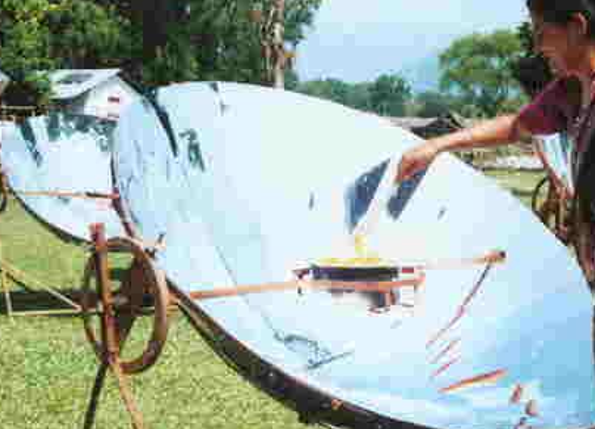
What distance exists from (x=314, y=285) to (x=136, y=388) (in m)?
2.62

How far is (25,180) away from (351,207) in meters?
4.85

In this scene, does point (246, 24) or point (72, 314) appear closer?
point (72, 314)

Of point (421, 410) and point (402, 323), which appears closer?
point (421, 410)

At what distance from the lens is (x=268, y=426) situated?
5388 millimetres

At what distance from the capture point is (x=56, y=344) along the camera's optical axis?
23.7 ft

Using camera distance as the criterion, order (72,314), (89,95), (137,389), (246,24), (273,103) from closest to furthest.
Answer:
(273,103) → (137,389) → (72,314) → (89,95) → (246,24)

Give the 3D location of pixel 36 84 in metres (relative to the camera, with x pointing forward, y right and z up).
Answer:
(36.69, -9.81, 4.88)

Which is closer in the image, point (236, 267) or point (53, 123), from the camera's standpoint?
point (236, 267)

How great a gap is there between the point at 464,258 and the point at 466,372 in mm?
617

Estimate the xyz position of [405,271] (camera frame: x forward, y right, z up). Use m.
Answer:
(3.86, 0.43, -0.23)

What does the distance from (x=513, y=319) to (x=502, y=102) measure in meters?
74.9

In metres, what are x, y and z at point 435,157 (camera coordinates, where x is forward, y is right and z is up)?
(3.88, 0.56, 0.23)

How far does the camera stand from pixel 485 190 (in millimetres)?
3936

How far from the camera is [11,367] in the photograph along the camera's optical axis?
6513 mm

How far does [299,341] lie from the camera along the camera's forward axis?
3.53 m

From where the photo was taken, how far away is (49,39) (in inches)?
1553

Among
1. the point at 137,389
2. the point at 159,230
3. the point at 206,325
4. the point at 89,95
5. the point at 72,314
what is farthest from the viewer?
the point at 89,95

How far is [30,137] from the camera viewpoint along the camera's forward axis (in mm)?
8555

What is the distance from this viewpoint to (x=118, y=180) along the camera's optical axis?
322cm

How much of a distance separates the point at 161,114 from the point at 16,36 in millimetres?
36067

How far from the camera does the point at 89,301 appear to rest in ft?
10.7

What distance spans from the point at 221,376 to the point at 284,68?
641cm
